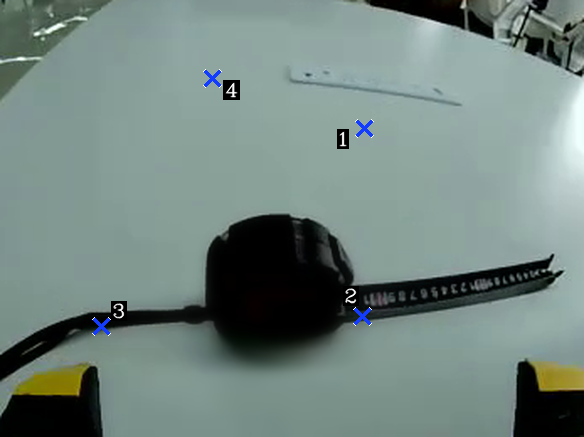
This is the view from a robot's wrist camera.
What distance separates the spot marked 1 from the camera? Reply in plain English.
The camera's distance to the spot marked 1 comes out to 16.1 in.
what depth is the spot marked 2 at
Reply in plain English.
Measured from the camera, the spot marked 2 is 9.6 in away.
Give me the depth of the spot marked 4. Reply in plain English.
The camera is separated from the spot marked 4 by 17.4 in.
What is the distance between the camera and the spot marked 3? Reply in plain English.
The camera's distance to the spot marked 3 comes out to 8.3 in.
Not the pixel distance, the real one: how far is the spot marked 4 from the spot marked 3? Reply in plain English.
The distance of the spot marked 4 from the spot marked 3 is about 13.7 in.
